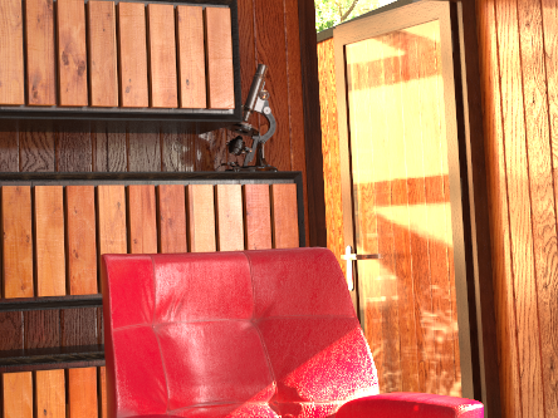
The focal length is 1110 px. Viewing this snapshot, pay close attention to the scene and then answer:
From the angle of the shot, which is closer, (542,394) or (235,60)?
(235,60)

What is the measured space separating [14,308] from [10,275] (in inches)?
3.7

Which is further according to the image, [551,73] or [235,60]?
[551,73]

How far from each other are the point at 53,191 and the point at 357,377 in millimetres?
1122

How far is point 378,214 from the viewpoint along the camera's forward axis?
4.58 metres

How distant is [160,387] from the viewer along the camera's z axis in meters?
2.31

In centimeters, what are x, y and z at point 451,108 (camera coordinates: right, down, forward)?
(64, -38, 426)

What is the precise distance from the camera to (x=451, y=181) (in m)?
4.27

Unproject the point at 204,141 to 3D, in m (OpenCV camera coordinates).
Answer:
(-0.25, -0.22, 3.68)

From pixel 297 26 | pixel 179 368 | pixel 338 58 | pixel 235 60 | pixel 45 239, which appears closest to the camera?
pixel 179 368

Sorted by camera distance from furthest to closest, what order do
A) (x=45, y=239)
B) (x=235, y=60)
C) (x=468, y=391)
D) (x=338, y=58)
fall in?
(x=338, y=58)
(x=468, y=391)
(x=235, y=60)
(x=45, y=239)

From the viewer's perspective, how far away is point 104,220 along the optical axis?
3160mm

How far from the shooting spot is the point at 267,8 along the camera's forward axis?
3821mm

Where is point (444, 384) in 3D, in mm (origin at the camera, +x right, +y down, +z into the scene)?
(613, 659, 4321)

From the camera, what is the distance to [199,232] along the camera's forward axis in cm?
330

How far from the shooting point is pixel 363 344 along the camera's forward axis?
2.43 m

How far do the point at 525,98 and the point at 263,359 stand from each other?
1.90 m

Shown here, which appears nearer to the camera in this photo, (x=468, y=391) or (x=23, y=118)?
(x=23, y=118)

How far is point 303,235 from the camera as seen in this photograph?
3488 millimetres

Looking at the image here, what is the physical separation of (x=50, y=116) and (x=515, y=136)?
5.73ft

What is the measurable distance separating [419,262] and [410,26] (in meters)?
0.92

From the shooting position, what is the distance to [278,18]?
384cm

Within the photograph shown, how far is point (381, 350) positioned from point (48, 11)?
2.13m
